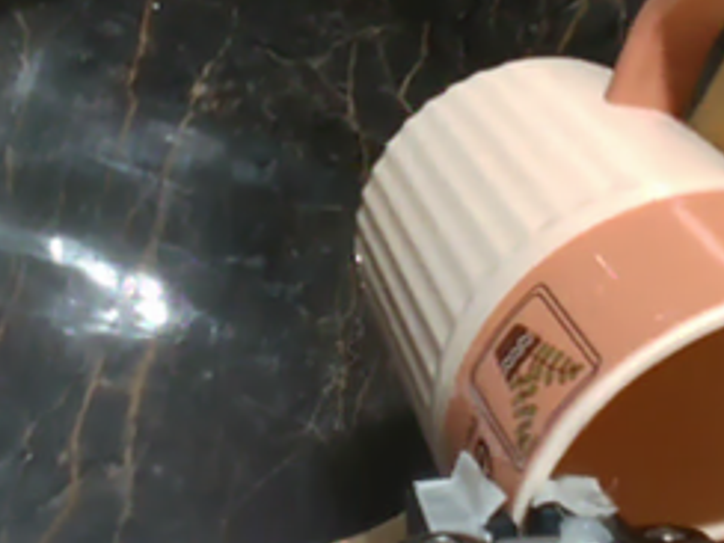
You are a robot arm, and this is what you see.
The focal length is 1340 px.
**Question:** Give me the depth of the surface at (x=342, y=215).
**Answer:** ~18.1 inches

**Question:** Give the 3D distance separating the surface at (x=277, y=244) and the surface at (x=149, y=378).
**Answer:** ~2.7 inches

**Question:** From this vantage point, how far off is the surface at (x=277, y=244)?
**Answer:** ~17.6 inches

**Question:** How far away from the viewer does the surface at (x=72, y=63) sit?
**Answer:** ~18.7 inches

